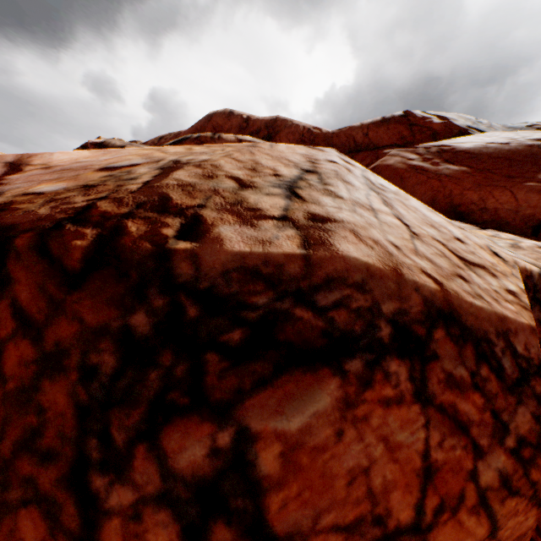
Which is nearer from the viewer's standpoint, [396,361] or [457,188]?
[396,361]

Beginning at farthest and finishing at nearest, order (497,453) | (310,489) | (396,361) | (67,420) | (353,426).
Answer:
(497,453) → (396,361) → (353,426) → (310,489) → (67,420)

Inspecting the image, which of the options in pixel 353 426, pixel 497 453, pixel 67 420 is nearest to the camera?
pixel 67 420

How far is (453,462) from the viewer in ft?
8.84

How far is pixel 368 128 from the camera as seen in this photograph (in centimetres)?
1535

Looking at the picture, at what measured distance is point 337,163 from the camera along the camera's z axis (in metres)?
4.65

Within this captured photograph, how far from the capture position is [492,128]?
14.4m

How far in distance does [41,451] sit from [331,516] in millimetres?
2233

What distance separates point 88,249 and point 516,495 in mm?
4795

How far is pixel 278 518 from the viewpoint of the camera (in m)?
2.04

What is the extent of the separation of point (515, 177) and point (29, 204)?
13332 mm

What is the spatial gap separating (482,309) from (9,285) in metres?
4.72

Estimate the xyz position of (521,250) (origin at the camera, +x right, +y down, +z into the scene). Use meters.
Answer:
(6.24, -0.49, 6.73)

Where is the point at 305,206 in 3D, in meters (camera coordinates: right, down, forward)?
(0.42, -0.77, 3.27)

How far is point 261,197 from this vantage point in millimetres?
3271

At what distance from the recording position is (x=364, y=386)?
2467 millimetres

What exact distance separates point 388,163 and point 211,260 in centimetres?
1210

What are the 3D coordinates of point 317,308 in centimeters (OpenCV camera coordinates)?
(43, 34, 245)

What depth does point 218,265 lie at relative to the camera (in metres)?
2.35

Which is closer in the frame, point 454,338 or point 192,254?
point 192,254

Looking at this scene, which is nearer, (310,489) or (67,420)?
(67,420)

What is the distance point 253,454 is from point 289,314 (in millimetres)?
1109

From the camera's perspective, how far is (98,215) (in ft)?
8.09
